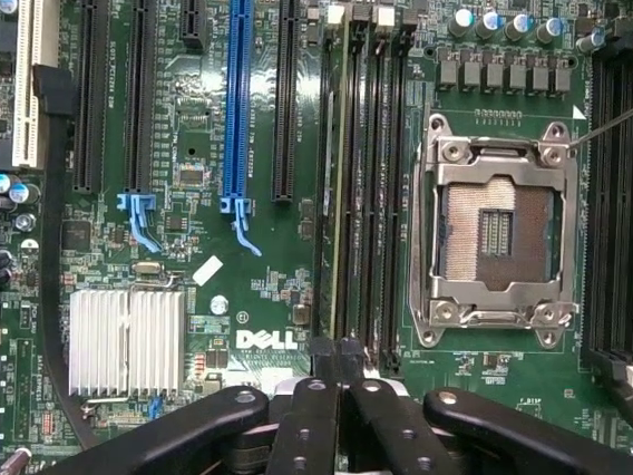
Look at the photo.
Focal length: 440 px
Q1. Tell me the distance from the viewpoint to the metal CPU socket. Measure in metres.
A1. 0.195 metres.

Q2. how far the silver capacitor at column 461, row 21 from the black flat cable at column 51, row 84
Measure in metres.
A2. 0.169 metres.

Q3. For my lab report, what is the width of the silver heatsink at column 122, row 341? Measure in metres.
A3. 0.045 metres.

